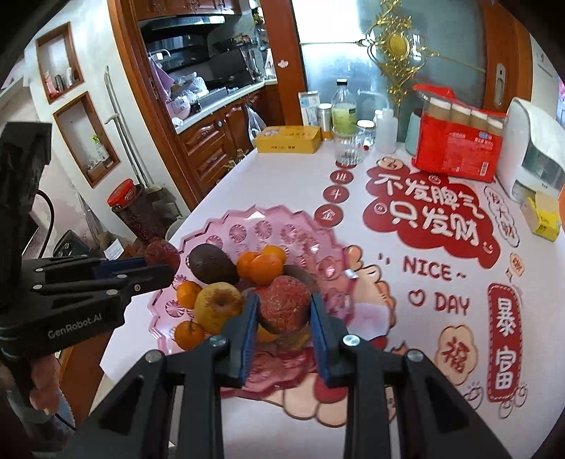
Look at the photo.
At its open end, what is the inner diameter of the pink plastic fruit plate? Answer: 0.259m
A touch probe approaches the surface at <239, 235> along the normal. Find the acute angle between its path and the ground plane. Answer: 45°
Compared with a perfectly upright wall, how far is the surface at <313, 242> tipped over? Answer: 41°
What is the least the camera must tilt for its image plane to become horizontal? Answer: 44°
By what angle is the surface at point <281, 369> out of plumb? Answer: 39°
